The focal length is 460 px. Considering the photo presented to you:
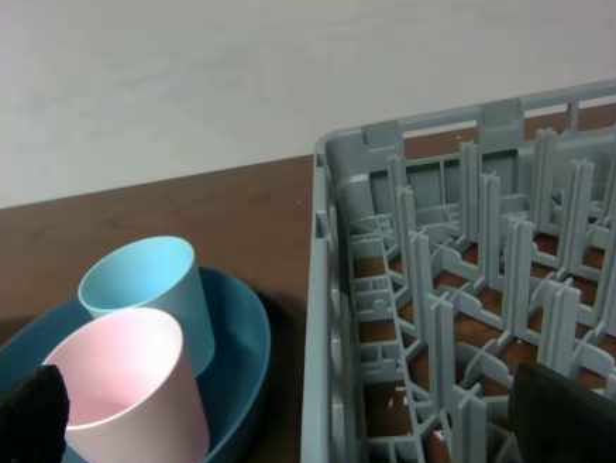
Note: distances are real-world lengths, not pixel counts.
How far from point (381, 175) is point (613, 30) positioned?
330 mm

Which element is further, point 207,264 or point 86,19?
point 86,19

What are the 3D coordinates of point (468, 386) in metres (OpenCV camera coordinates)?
(0.093, 0.090, 0.270)

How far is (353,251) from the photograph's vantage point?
39.1 centimetres

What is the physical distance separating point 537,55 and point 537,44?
0.012m

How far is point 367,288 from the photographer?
34.6 cm

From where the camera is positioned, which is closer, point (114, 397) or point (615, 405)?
point (615, 405)

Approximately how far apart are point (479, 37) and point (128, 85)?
0.416 meters

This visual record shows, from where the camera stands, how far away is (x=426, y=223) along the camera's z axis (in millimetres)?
407

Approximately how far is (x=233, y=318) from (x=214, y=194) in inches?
10.57

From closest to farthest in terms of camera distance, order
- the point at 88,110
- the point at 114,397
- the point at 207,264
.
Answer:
the point at 114,397 < the point at 207,264 < the point at 88,110

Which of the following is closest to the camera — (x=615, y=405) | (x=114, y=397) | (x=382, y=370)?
(x=615, y=405)

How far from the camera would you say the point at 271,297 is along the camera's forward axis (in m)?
0.375

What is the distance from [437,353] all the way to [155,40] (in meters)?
0.477

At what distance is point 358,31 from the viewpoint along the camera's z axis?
51.7 cm

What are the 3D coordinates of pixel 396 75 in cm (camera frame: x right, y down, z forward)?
(10.3, -18.1, 54.1)

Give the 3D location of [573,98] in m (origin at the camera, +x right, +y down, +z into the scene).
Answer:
(0.195, -0.098, 0.349)

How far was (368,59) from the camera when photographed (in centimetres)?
53.3

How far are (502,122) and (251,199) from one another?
0.274 metres

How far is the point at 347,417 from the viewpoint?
196 mm

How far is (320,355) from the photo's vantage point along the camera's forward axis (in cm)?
17.9

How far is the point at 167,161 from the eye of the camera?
613mm

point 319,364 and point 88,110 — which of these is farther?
point 88,110
